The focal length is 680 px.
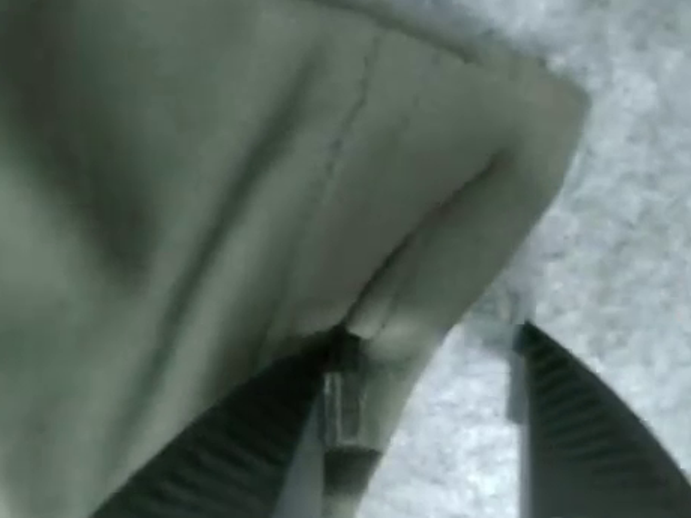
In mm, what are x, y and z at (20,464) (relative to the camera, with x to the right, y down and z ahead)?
(-55, 35, 121)

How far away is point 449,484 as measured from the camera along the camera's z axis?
147 mm

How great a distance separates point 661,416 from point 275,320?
0.268 feet

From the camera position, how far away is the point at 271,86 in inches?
3.44

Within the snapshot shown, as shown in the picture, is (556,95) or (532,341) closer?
(556,95)

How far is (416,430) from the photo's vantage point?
0.448ft

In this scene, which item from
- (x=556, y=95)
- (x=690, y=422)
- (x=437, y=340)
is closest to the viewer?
(x=556, y=95)

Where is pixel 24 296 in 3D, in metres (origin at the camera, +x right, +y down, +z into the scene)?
(-0.046, 0.005, 0.103)

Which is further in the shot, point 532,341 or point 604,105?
point 532,341

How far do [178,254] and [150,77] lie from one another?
0.027 meters

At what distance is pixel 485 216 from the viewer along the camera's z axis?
0.327 ft

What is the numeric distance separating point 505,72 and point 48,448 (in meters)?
0.097

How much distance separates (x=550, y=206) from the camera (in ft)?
0.344

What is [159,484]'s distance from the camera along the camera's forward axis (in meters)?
0.093

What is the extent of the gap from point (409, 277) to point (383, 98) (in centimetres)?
3.0

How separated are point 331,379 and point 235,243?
0.030m

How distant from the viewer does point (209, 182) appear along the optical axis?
0.095 meters

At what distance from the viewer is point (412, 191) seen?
0.324 ft

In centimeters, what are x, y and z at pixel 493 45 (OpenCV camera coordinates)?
(2.0, -2.9, 9.0)

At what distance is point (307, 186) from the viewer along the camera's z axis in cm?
9.6

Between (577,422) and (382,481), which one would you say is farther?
(382,481)

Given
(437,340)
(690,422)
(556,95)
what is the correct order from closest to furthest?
(556,95)
(437,340)
(690,422)

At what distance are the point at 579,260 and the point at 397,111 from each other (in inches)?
1.70
